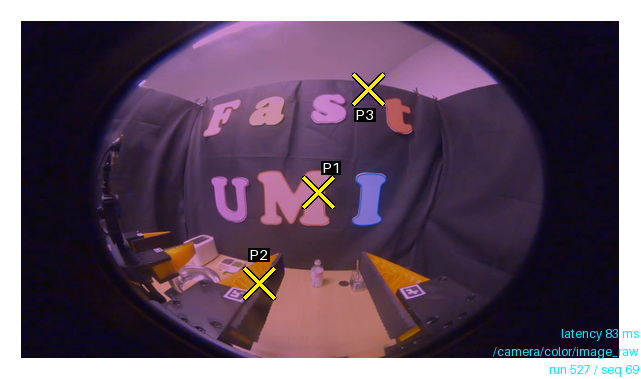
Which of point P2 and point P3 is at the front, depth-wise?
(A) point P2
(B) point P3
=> (A) point P2
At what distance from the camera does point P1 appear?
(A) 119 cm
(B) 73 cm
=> (B) 73 cm
